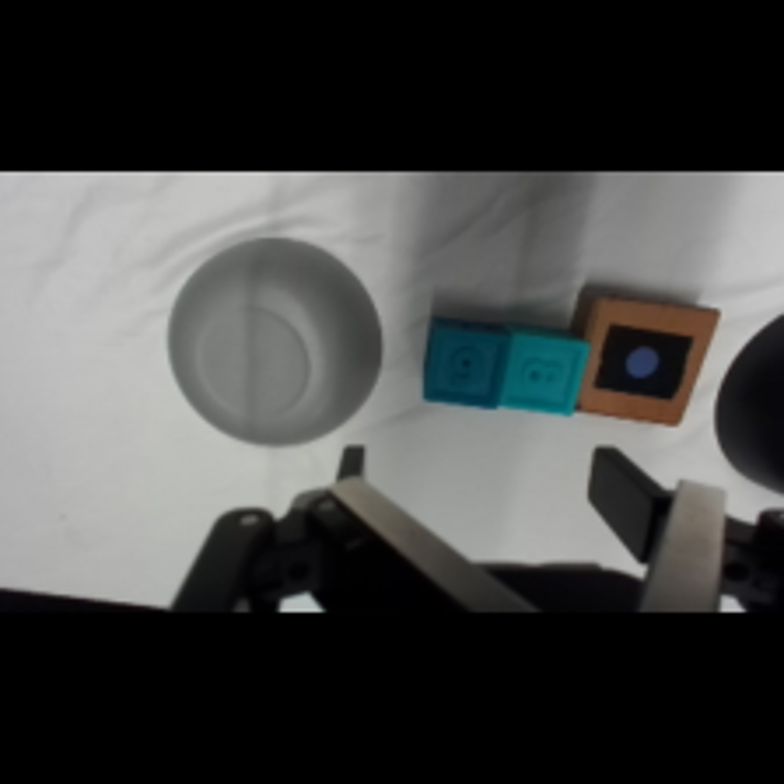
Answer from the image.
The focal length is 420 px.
**Judging by the image, how wide do you think the grey bowl is? Report lengths in cm.**
15.8

**Please report the distance between the lens and the grey bowl. Report lengths in cm.**
30.1

